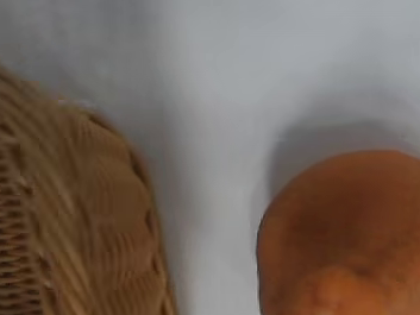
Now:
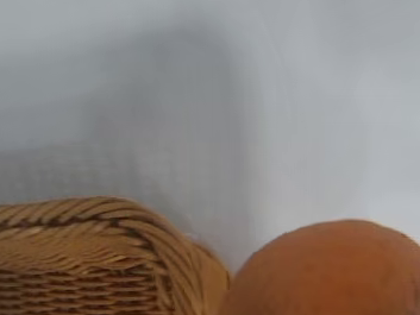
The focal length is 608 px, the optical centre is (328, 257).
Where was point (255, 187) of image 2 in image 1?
[158, 36]
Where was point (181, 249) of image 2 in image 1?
[33, 108]
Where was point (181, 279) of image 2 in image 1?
[34, 150]
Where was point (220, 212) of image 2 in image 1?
[118, 70]
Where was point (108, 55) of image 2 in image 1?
out of view
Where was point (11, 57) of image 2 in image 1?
out of view
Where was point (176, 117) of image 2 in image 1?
out of view
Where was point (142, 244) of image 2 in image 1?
out of view
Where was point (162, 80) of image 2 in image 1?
out of view
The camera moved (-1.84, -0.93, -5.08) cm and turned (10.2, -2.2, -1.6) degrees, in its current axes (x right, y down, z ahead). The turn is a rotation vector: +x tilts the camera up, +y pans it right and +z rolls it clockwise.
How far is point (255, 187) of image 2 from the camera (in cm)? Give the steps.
In image 1: (158, 36)
Lens distortion: small
With the camera's turn undone = (158, 36) rotated by (-10.2, 2.2, 1.6) degrees = (195, 150)
Disparity in x = 195 - 255 = -60 px
Pixels from centre = 195 - 328 = -133 px
Depth = (focal length · move right - pixels from centre · move ahead) / disparity = (608 · (-1.84) - (-133) · (-5.08)) / (-60) = (-1118.72 - 675.64) / (-60) = -1794.36 / (-60) = 29.9 cm
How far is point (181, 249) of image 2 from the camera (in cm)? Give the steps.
In image 1: (33, 108)
Lens distortion: small
With the camera's turn undone = (33, 108) rotated by (-10.2, 2.2, 1.6) degrees = (72, 213)
Disparity in x = 72 - 181 = -109 px
Pixels from centre = 72 - 328 = -256 px
Depth = (focal length · move right - pixels from centre · move ahead) / disparity = (608 · (-1.84) - (-256) · (-5.08)) / (-109) = (-1118.72 - 1300.48) / (-109) = -2419.2 / (-109) = 22.2 cm
